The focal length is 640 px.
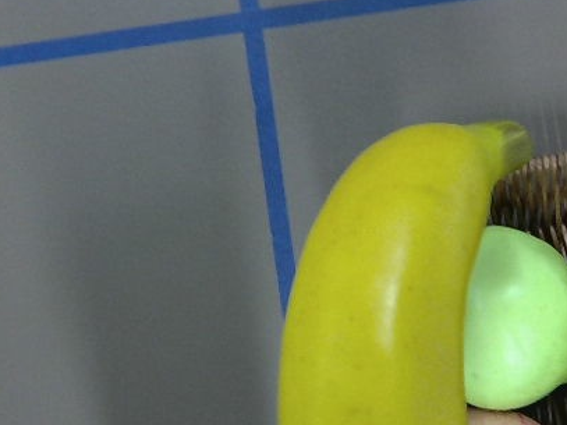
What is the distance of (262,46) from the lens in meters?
0.326

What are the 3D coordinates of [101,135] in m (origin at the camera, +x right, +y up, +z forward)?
(-0.094, 0.040, 0.339)

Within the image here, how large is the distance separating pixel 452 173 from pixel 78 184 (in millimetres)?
246

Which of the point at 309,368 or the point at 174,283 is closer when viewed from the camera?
the point at 309,368

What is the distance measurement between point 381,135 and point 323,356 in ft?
0.690

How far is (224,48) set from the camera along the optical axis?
0.328m

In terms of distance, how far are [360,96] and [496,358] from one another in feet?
0.468

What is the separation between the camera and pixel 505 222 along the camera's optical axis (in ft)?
0.991

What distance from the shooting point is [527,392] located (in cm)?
25.8

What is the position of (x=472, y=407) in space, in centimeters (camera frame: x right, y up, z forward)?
(8.3, -8.6, 28.2)

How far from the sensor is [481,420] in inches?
10.72

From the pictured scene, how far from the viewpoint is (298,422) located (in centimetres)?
12.9

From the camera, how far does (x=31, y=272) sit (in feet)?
1.140

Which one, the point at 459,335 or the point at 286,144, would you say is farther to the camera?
the point at 286,144

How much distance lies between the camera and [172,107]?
333 millimetres

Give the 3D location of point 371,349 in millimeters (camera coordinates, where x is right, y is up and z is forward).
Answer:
(17, -26, 124)

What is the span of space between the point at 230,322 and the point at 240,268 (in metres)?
0.029

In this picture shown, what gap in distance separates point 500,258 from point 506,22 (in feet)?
0.414

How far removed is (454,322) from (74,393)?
10.75 inches

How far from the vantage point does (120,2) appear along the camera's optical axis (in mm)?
332
